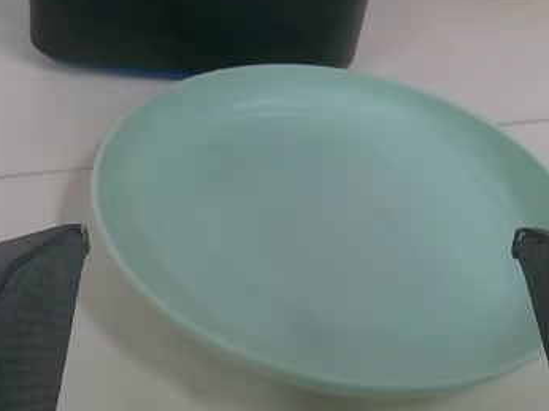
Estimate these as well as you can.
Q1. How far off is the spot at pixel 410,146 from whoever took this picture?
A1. About 30.7 centimetres.

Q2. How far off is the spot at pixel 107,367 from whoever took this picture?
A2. About 18.9 centimetres.

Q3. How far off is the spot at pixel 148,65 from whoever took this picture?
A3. About 33.9 centimetres.

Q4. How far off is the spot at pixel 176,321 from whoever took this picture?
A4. About 18.7 centimetres.

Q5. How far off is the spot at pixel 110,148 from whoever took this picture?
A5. About 24.8 centimetres.

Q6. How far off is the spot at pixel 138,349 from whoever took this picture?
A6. About 19.6 centimetres.

